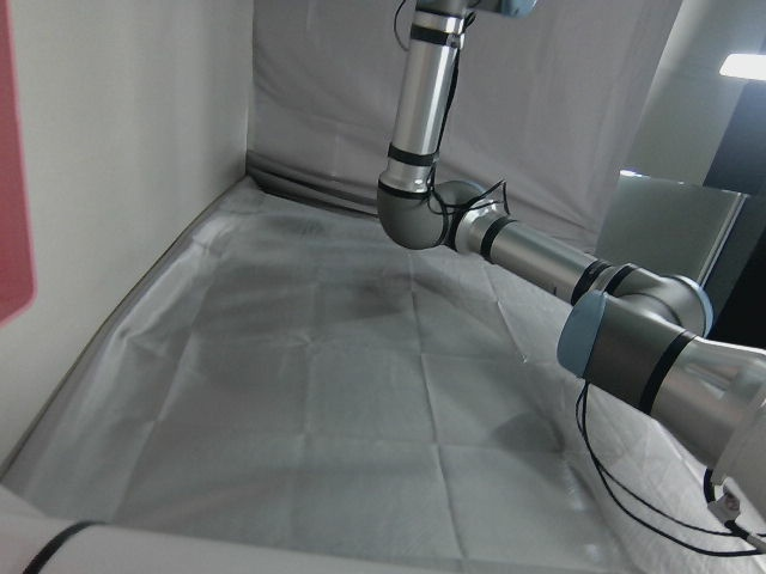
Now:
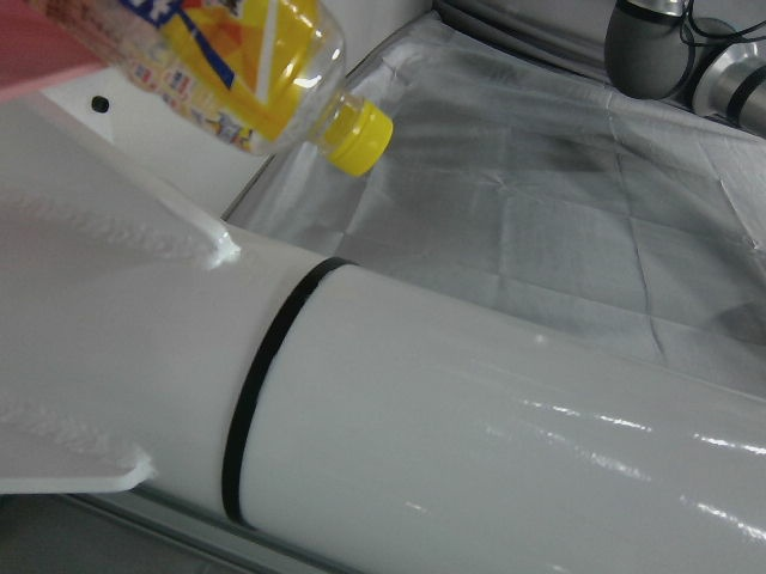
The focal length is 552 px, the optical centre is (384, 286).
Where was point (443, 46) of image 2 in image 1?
[254, 212]
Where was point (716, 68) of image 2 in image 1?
[467, 221]
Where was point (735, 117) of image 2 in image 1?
[488, 257]
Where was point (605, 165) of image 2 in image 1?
[401, 306]
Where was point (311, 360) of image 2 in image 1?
out of view
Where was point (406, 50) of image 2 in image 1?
[217, 225]
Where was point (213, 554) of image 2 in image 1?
out of view
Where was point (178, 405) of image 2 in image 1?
out of view
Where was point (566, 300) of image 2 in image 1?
[365, 446]
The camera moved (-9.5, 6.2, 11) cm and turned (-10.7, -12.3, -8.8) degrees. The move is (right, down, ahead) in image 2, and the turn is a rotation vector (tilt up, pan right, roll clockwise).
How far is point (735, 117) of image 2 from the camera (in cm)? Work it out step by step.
Same point in image 1: (488, 257)
Lens distortion: small
Without the rotation = (488, 257) rotated by (10.7, 12.3, 8.8) degrees = (634, 173)
Shift in x = 634 - 735 = -101 px
Pixels from centre = 634 - 384 = 250 px
Depth = (focal length * move right - pixels from centre * move ahead) / shift = (552 * (-9.5) - 250 * 11) / (-101) = (-5244 - 2750) / (-101) = -7994 / (-101) = 79.1 cm
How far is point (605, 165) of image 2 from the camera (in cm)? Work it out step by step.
Same point in image 1: (401, 306)
Lens distortion: small
Without the rotation = (401, 306) rotated by (10.7, 12.3, 8.8) degrees = (528, 213)
Shift in x = 528 - 605 = -77 px
Pixels from centre = 528 - 384 = 144 px
Depth = (focal length * move right - pixels from centre * move ahead) / shift = (552 * (-9.5) - 144 * 11) / (-77) = (-5244 - 1584) / (-77) = -6828 / (-77) = 88.7 cm
